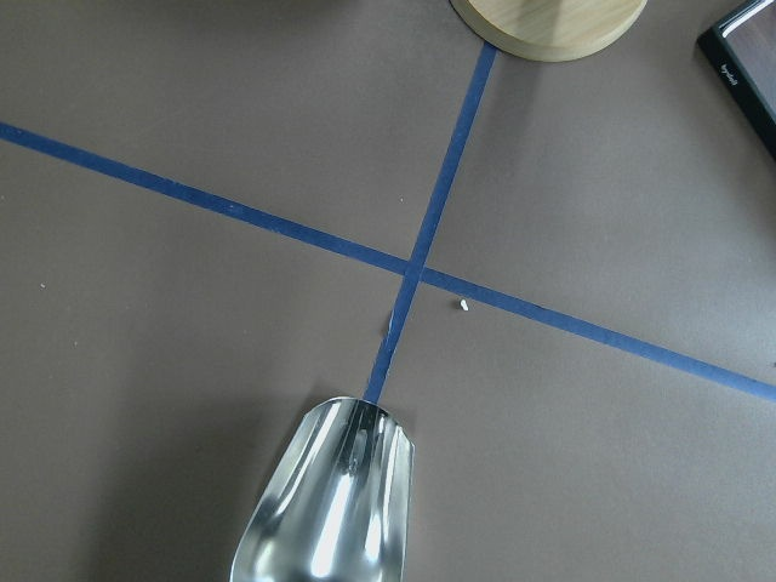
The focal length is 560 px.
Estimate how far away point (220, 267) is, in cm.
35.2
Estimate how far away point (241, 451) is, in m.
0.352
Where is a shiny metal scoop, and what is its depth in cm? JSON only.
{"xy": [332, 509], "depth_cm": 32.9}
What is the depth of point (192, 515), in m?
0.349
